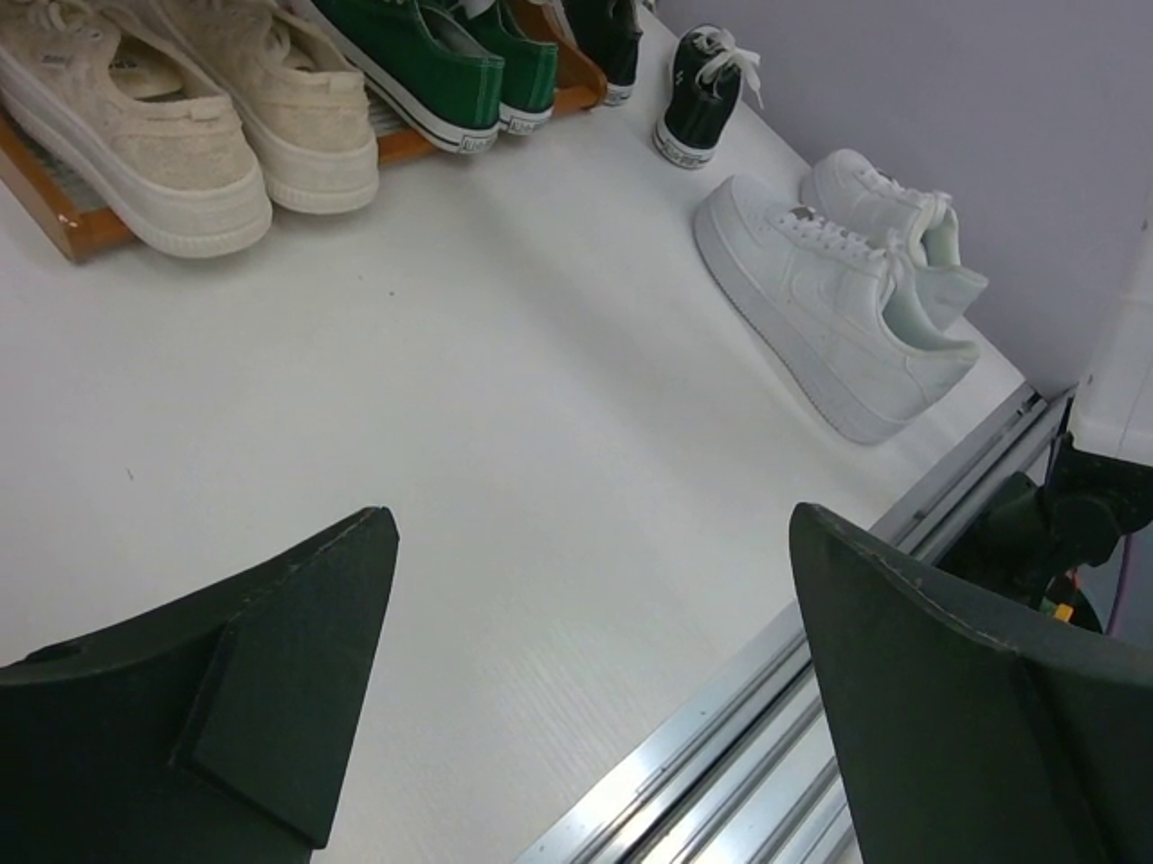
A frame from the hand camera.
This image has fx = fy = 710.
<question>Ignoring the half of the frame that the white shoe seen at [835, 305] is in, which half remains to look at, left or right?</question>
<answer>Left.</answer>
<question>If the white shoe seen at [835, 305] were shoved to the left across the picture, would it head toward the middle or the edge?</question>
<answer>The middle.</answer>
